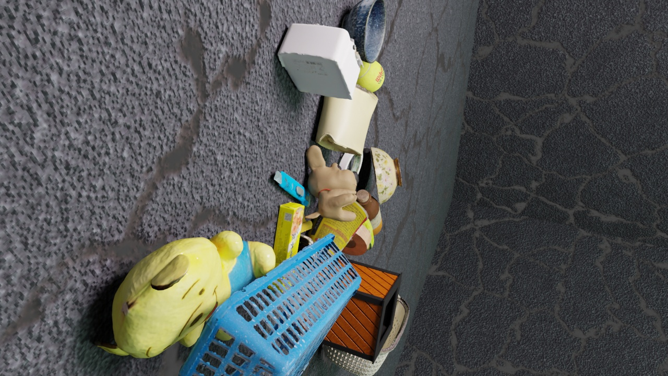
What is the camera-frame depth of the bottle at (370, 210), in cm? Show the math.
Opposite edges: (359, 190), (379, 231)
Actual size across the view ≈ 11.3 cm
Size in the image = √((379 - 359)² + (231 - 190)²) = 46 px
Focal length ≈ 480 px
Depth = focal length · actual size / size in the image = 480 · 11.3 / 46 = 117.9 cm
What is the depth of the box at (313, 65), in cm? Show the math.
Opposite edges: (278, 57), (359, 57)
Actual size across the view ≈ 11.8 cm
Size in the image = 359 - 278 = 81 px
Depth = focal length · actual size / size in the image = 480 · 11.8 / 81 = 69.9 cm
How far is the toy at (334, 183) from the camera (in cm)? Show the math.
Opposite edges: (313, 145), (314, 218)
Actual size across the view ≈ 12.8 cm
Size in the image = √((314 - 313)² + (218 - 145)²) = 73 px
Depth = focal length · actual size / size in the image = 480 · 12.8 / 73 = 84.2 cm
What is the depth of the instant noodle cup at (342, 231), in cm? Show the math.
Opposite edges: (309, 235), (373, 235)
Actual size across the view ≈ 12.6 cm
Size in the image = 373 - 309 = 64 px
Depth = focal length · actual size / size in the image = 480 · 12.6 / 64 = 94.5 cm
